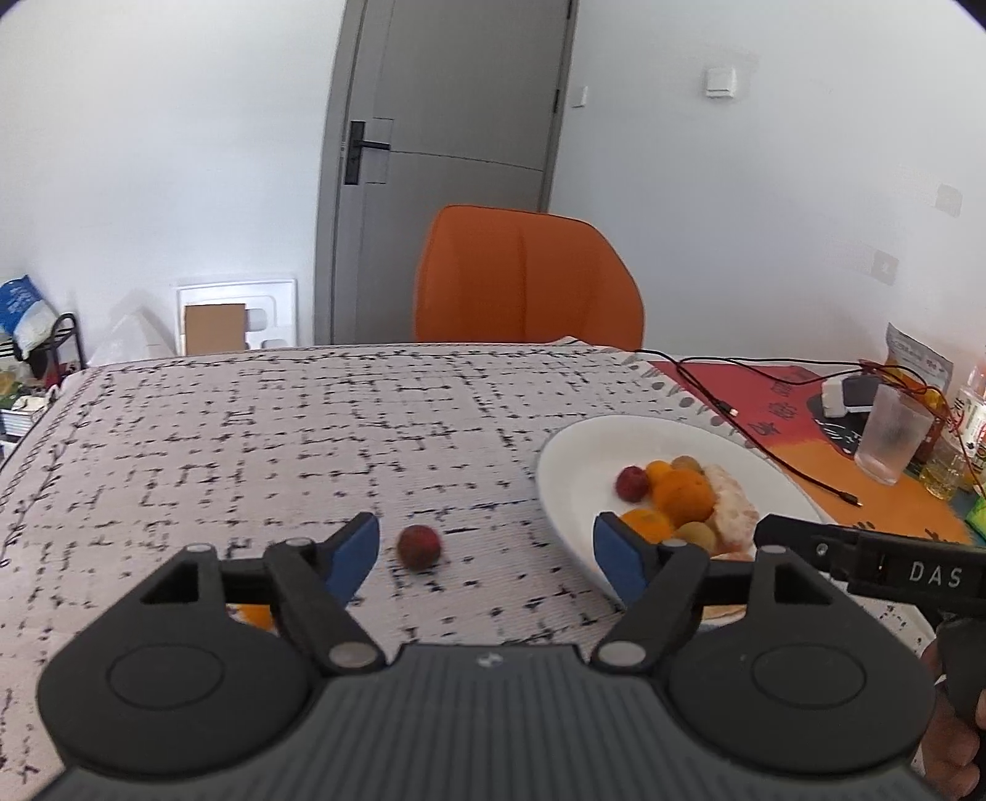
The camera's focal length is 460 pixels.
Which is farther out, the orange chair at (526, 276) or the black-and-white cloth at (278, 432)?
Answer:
I'd go with the orange chair.
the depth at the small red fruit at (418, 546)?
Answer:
0.228 meters, roughly.
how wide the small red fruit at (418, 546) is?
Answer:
Close to 0.025 meters.
